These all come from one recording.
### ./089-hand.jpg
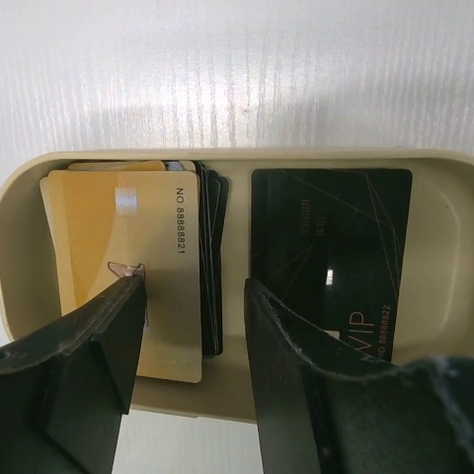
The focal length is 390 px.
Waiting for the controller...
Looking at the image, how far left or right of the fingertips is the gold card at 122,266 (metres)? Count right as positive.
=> -0.027
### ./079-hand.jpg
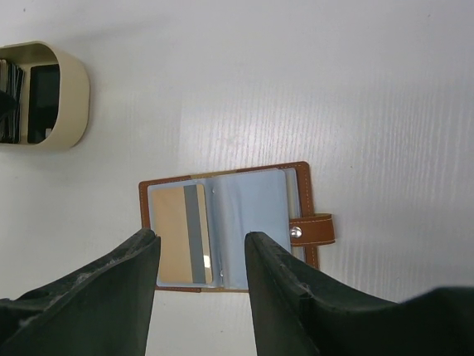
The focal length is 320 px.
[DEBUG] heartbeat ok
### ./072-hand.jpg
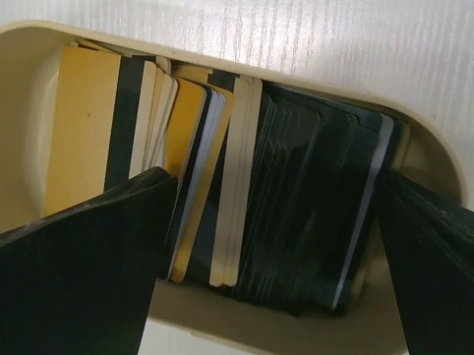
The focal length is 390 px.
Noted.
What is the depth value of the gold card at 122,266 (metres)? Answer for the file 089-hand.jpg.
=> 0.155
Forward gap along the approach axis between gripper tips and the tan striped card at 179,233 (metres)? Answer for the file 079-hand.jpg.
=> 0.077
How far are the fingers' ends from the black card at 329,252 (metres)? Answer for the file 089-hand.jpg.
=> 0.059
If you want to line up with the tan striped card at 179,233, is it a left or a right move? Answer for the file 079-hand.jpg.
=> left
